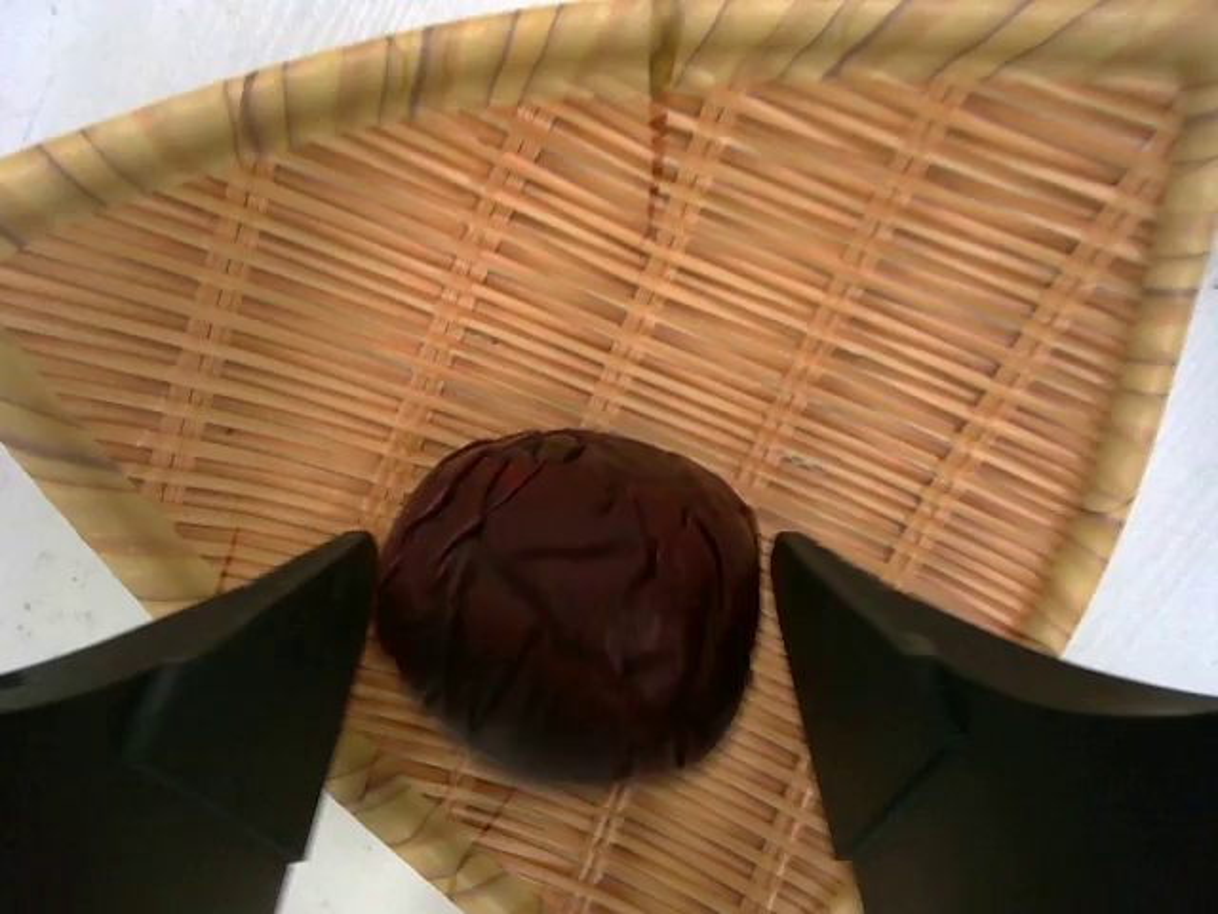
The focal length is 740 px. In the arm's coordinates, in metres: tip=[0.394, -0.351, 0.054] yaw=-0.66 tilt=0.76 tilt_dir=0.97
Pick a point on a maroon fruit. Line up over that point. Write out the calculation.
Maroon fruit: at (568, 598)
Where the gripper would land: (571, 550)
Offset right in the image ≈ 0.002 m
Offset up in the image ≈ -0.001 m
Image right, in the arm's axes = (cos(yaw), sin(yaw)) = (cos(-0.66), sin(-0.66)) = (0.790, -0.613)
Image up, in the arm's axes = (-sin(yaw), cos(yaw)) = (0.613, 0.790)
Move = offset right × image right + offset up × image up = 0.002 × (0.790, -0.613) + (-0.001) × (0.613, 0.790) = (0.001, -0.002) m
New position = tip + move = (0.394, -0.351) + (0.001, -0.002) = (0.395, -0.353) m
Distance to move = √(0.001² + (-0.002)²) = 0.002 m
Lined up to begin with (within 0.02 m)? 0.002 < 0.02, so yes
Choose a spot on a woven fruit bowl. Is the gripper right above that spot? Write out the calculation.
Woven fruit bowl: at (864, 256)
Where the gripper would land: (571, 550)
Offset right in the image ≈ 0.060 m
Offset up in the image ≈ 0.059 m
Image right, in the arm's axes = (cos(yaw), sin(yaw)) = (cos(-0.66), sin(-0.66)) = (0.790, -0.613)
Image up, in the arm's axes = (-sin(yaw), cos(yaw)) = (0.613, 0.790)
Move = offset right × image right + offset up × image up = 0.060 × (0.790, -0.613) + 0.059 × (0.613, 0.790) = (0.084, 0.010) m
New position = tip + move = (0.394, -0.351) + (0.084, 0.010) = (0.478, -0.341) m
Distance to move = √(0.084² + 0.010²) = 0.085 m
Lined up (within 0.02 m)? 0.085 ≥ 0.02, so no
